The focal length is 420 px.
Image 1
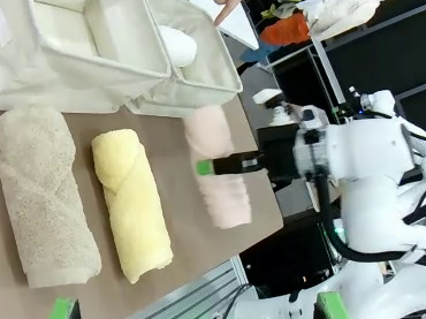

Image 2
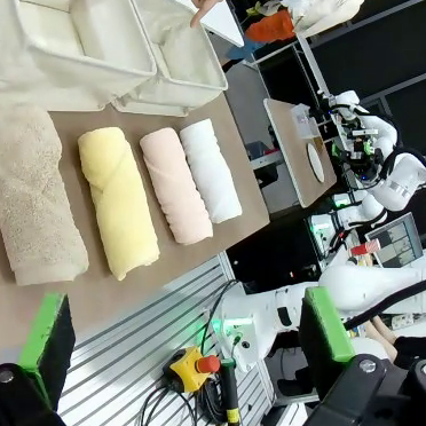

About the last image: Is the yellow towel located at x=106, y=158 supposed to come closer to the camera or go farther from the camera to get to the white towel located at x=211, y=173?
farther
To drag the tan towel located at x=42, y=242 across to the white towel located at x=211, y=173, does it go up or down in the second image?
up
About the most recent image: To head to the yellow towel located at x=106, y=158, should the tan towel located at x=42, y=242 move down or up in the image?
up
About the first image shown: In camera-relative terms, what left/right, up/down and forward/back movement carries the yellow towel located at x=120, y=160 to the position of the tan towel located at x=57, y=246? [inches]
left: 1.6, down: 3.9, back: 6.5
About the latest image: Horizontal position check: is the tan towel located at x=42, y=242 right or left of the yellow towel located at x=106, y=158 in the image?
left
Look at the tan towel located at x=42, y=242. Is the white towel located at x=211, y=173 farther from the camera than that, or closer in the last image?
farther
